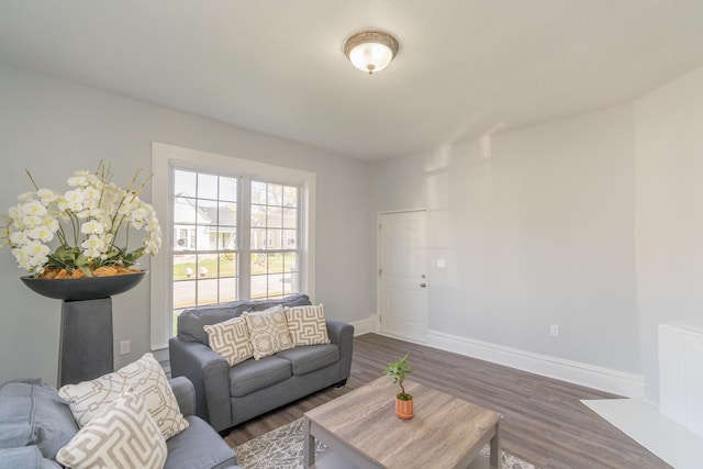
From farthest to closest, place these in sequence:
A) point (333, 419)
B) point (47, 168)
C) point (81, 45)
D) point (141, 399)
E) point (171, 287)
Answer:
1. point (171, 287)
2. point (47, 168)
3. point (81, 45)
4. point (333, 419)
5. point (141, 399)

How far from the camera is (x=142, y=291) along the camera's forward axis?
2947 mm

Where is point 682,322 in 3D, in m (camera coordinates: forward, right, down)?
(2.53, 2.70, 0.72)

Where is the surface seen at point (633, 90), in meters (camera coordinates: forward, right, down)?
(2.75, 2.49, -1.27)

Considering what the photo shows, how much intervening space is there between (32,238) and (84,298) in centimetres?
43

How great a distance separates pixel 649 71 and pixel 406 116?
197 cm

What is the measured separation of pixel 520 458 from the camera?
2074 millimetres

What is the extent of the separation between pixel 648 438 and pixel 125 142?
193 inches

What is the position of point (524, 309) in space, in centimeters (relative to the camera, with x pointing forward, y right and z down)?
(361, 201, 87)

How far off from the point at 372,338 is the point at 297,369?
2.25 metres

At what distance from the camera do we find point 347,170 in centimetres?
488

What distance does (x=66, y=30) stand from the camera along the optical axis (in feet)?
6.53

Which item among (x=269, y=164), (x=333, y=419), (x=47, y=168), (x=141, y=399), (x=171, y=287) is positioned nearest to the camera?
(x=141, y=399)

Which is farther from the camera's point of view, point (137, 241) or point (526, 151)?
point (526, 151)

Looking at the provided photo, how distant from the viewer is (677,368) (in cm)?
248

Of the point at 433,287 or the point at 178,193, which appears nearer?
the point at 178,193

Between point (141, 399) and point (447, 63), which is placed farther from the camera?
point (447, 63)

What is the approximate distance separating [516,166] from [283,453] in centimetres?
368

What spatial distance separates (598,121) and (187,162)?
4.23 metres

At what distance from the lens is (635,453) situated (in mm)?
2119

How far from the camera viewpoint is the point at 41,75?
8.21ft

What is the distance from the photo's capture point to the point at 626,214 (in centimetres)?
300

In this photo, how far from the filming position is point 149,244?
7.23 feet
